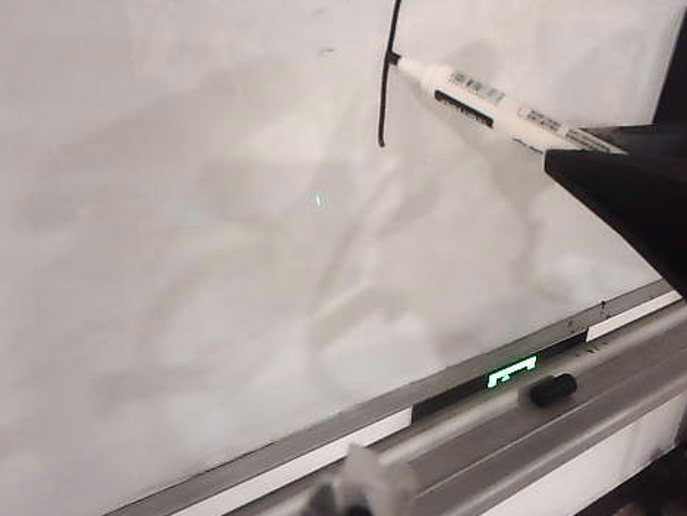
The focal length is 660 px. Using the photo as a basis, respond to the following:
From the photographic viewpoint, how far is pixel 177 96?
9.61 inches

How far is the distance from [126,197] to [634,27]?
0.957ft

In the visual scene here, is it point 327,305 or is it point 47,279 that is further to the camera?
point 327,305

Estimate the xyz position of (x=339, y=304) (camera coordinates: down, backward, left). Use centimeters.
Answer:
(2.4, -34.1, 0.2)

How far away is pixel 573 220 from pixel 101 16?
0.312 meters

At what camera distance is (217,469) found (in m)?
0.350

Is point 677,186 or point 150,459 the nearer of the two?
point 677,186

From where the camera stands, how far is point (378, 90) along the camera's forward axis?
11.42 inches

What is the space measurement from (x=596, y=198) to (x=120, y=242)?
0.179 m

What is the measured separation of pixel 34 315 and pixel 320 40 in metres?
0.149

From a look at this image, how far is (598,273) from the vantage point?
1.560ft

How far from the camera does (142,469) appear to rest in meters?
0.323

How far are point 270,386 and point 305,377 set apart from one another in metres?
0.021

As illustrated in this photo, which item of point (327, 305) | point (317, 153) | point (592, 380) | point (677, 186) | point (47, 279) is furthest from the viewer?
point (592, 380)

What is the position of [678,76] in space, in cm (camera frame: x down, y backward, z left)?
(-11.4, -40.0, -21.0)

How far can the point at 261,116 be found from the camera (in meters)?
0.266

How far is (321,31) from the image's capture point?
10.30 inches

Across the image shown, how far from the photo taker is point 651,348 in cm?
51.8

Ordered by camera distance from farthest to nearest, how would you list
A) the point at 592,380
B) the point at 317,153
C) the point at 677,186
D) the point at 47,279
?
the point at 592,380
the point at 317,153
the point at 47,279
the point at 677,186

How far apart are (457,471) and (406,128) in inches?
8.55

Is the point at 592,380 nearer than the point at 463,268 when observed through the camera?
No

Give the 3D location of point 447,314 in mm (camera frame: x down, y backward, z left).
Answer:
(34, -397, -63)

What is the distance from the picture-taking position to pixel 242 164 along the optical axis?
0.272 metres
